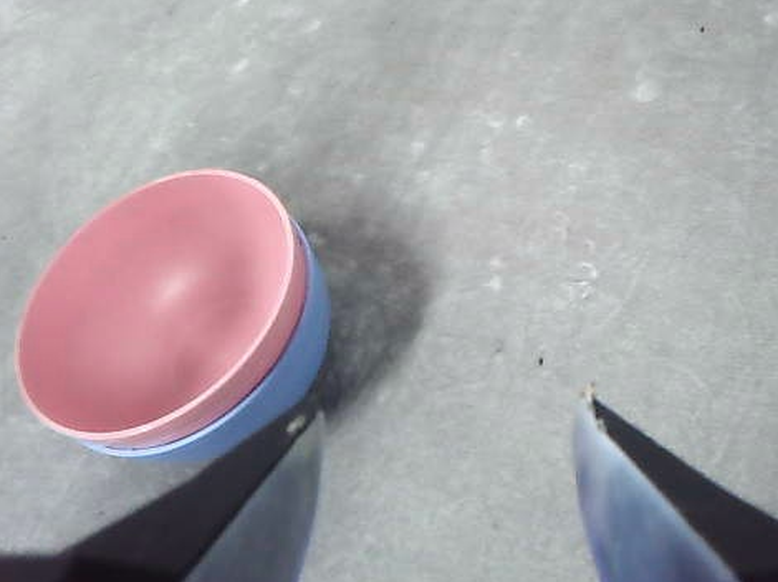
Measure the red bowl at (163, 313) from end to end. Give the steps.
Physical span ≈ 14.0 cm
Endpoints: (44, 421), (280, 203)
Span in the image = √((280 - 44)² + (421 - 203)²) = 321 px
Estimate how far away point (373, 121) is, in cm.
50.8
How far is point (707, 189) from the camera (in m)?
0.40
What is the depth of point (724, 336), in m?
0.36
